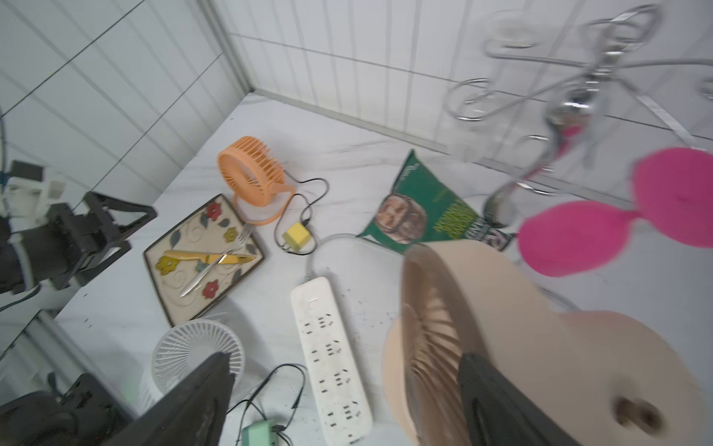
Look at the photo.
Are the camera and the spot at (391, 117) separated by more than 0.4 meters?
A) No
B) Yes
B) Yes
